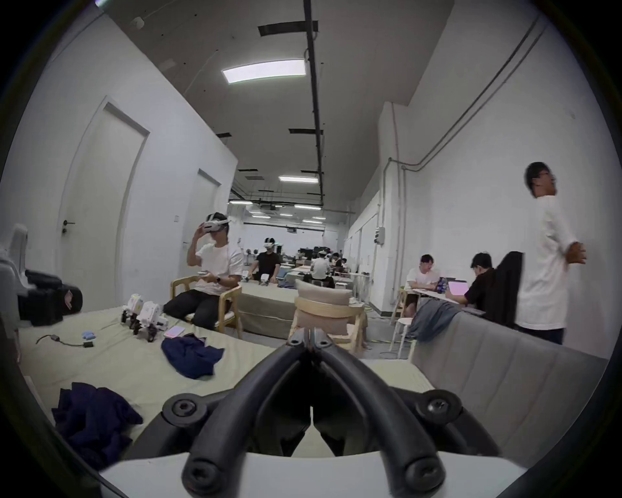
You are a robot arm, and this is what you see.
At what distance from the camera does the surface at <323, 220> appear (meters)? 7.89
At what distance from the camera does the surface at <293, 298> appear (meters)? 2.18
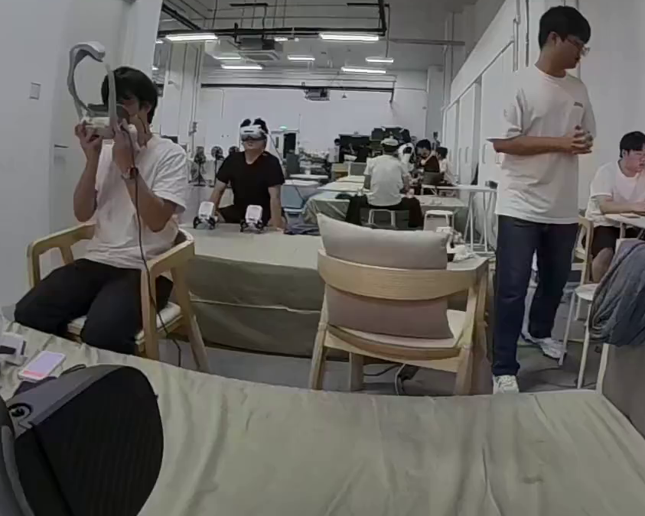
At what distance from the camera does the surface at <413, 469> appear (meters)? 0.74
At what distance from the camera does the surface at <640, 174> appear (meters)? 2.27
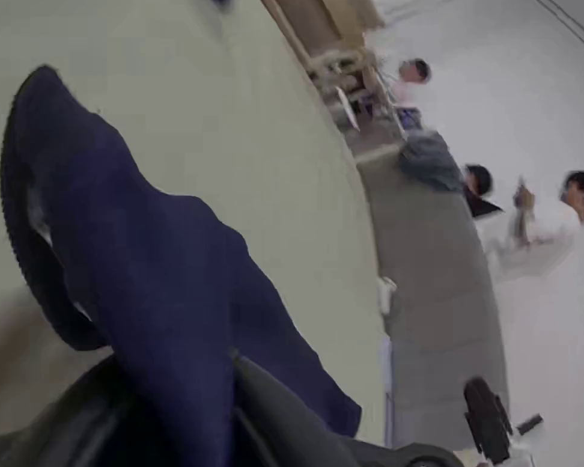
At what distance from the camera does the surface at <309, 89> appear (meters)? 0.97
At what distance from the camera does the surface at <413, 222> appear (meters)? 1.24
